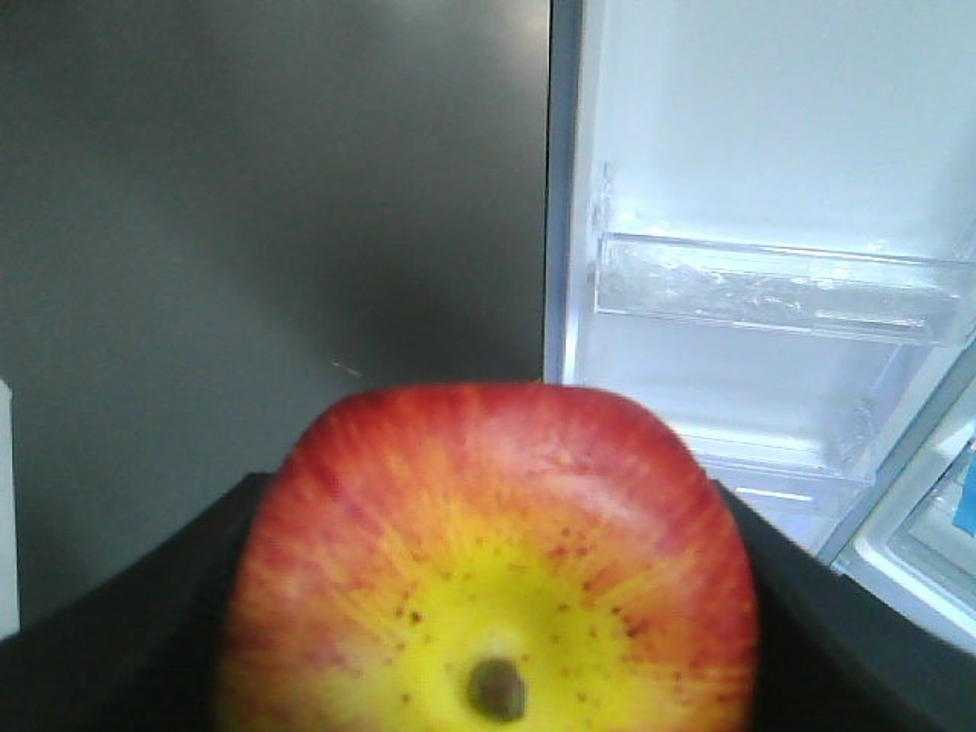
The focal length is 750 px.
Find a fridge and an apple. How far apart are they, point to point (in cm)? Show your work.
Fridge: pixel (760, 214), depth ≈ 56.5 cm
Apple: pixel (473, 557), depth ≈ 8.7 cm
Difference in the image plane ≈ 23.7 cm
Depth difference = 56.5 − 8.7 = 47.8 cm
Total distance = √(difference in the image plane² + depth difference²) = √(23.7² + 47.8²) = 53.4 cm
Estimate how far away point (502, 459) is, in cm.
9.1
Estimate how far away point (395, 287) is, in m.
1.526
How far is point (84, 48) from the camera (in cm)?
217.5
